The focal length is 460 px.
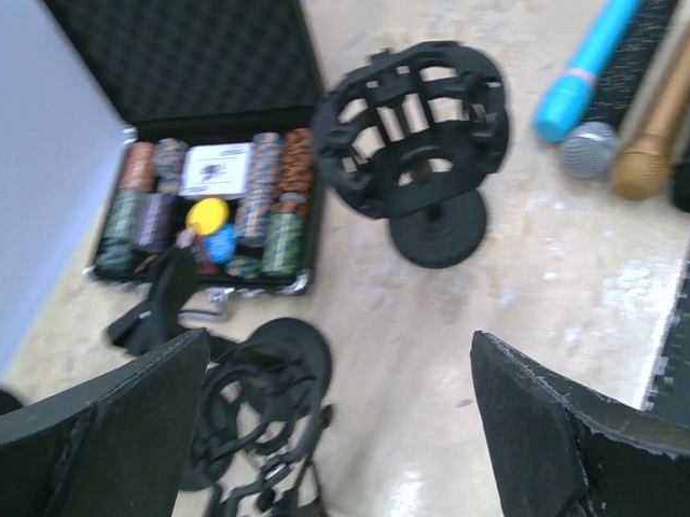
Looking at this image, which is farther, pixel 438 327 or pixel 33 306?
pixel 33 306

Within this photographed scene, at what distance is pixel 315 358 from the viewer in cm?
48.7

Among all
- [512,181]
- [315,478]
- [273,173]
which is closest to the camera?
[315,478]

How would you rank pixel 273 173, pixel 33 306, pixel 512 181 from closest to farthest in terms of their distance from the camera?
pixel 512 181
pixel 273 173
pixel 33 306

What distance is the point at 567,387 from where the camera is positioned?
94mm

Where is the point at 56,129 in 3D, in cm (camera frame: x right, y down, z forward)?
(-37.4, -16.7, 61.2)

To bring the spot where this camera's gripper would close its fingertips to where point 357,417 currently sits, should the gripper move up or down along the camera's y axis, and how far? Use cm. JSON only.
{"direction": "down", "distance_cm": 13.5}

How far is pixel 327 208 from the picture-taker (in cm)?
55.6

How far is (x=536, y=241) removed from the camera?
0.465 m

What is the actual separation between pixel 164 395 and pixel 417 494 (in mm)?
379

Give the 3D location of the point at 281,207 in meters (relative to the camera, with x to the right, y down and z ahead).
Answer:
(-0.070, -0.057, 0.520)

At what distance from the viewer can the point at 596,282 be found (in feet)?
1.423

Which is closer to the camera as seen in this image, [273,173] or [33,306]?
[273,173]

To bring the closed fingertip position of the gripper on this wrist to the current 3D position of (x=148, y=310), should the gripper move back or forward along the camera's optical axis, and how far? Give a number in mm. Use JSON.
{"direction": "forward", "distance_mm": 159}

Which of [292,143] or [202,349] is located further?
[292,143]

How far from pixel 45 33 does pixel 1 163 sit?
16.5 cm

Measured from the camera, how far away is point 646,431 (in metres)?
0.069

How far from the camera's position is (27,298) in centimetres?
64.6

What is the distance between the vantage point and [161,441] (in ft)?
0.362

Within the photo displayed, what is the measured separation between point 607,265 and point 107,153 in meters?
0.663

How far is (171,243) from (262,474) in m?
0.378

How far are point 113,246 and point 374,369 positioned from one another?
0.360m

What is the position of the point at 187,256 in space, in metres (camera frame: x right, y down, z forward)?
(-0.111, -0.001, 0.330)

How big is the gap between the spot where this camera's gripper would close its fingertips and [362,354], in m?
0.344

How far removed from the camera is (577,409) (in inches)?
3.16

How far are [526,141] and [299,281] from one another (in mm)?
293

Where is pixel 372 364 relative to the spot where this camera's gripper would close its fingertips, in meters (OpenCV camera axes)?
(0.031, 0.084, 0.329)
